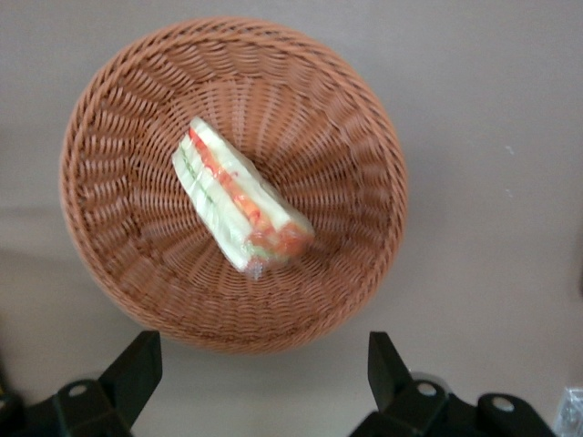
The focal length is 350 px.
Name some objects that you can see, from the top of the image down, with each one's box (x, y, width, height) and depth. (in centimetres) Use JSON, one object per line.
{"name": "brown wicker basket", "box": [61, 17, 345, 335], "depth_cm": 31.8}
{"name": "clear plastic package", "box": [172, 117, 142, 162], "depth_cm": 23.0}

